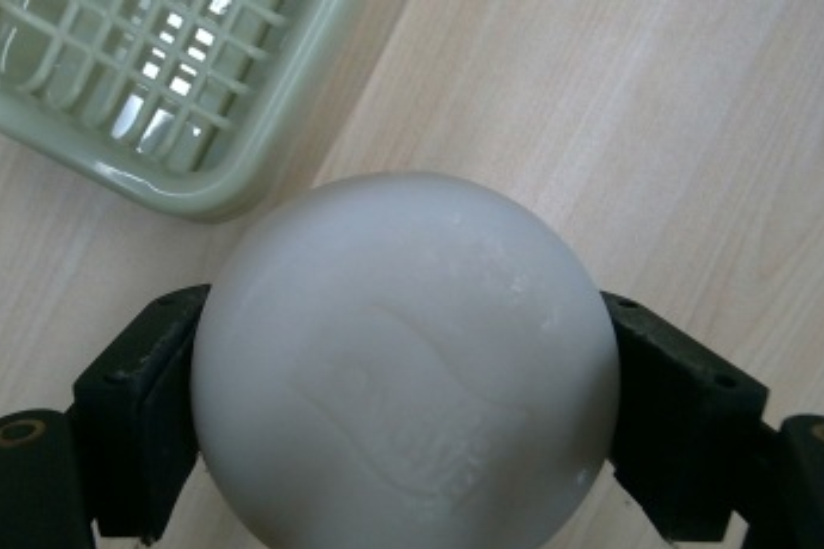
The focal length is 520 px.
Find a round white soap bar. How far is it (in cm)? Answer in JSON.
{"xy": [404, 361], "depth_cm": 7.0}
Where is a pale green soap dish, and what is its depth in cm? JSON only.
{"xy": [151, 89], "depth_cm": 13.4}
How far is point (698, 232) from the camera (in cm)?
16.2
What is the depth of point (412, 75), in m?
0.150
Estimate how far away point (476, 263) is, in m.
0.070
